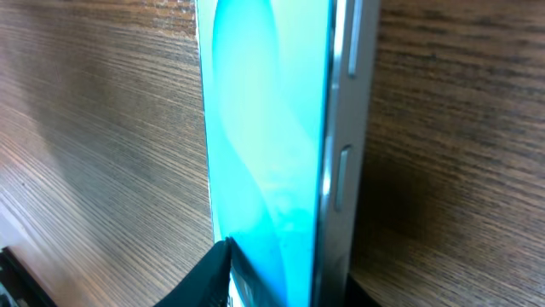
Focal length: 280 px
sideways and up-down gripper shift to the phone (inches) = 0.1 right; 2.6 up
